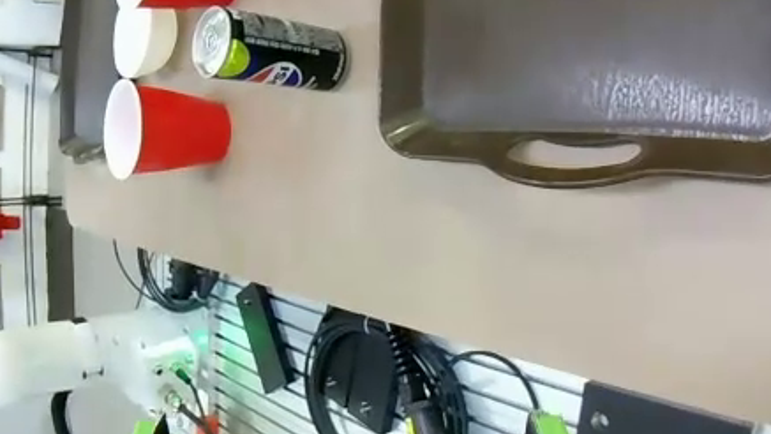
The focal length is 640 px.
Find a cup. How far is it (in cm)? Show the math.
Pixel: (161, 131)
Edge pixels: (167, 90), (167, 170)
Span in the image = 170 - 90 = 80 px
Actual span ≈ 7.7 cm
Distance from the camera = focal length * actual span / span in the image = 640 * 7.7 / 80 = 61.6 cm
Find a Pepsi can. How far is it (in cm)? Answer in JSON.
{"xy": [239, 44], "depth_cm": 42.7}
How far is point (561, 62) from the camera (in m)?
0.35
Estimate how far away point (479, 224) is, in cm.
41.4
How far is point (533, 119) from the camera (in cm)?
37.2
